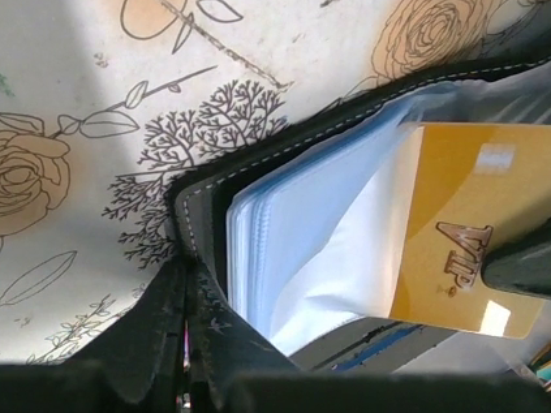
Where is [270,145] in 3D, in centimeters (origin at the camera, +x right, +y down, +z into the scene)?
(-0.2, -1.4, 13.3)

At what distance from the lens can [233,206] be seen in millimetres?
131

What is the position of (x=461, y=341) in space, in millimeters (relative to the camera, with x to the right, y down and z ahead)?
(124, 92, 403)

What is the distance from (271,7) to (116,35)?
31mm

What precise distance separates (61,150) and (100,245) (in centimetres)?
3.1

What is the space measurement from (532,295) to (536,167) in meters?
0.041

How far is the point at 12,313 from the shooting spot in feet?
0.400

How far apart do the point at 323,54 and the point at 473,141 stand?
58mm

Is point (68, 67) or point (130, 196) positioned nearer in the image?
point (68, 67)

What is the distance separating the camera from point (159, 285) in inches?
4.61

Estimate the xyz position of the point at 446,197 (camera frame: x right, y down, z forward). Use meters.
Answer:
(0.048, -0.003, 0.170)

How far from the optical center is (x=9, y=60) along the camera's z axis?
0.265ft

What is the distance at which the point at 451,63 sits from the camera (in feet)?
0.507

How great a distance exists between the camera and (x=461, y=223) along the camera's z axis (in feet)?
0.571

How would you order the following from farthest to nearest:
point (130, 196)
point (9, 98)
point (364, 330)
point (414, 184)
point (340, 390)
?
point (364, 330), point (414, 184), point (130, 196), point (9, 98), point (340, 390)

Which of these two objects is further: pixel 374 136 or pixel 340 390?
pixel 374 136

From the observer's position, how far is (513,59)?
0.168 m

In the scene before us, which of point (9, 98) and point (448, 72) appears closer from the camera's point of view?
point (9, 98)

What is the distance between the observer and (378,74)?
14.0 cm

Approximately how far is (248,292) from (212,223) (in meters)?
0.026

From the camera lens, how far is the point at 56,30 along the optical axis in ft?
0.270

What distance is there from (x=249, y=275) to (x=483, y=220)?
2.84 inches

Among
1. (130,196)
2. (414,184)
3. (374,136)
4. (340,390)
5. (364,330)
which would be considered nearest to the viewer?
(340,390)
